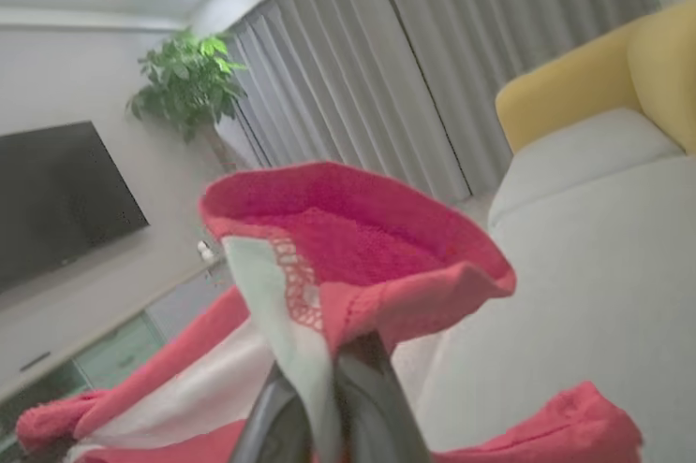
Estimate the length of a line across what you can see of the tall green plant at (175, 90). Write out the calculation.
True size ≈ 78.5 cm
Edges: (134, 113), (231, 61)
Apparent size = √((231 − 134)² + (113 − 61)²) = 110 px
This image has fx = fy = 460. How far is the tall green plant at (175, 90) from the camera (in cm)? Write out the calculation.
Distance = focal length × true size ÷ apparent size = 460 × 78.5 ÷ 110 = 328.3 cm
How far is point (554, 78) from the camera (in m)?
2.27
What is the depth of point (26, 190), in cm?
231.9
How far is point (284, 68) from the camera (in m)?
3.75
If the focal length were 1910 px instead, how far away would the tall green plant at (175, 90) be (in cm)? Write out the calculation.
Distance = focal length × true size ÷ apparent size = 1910 × 78.5 ÷ 110 = 1363.0 cm
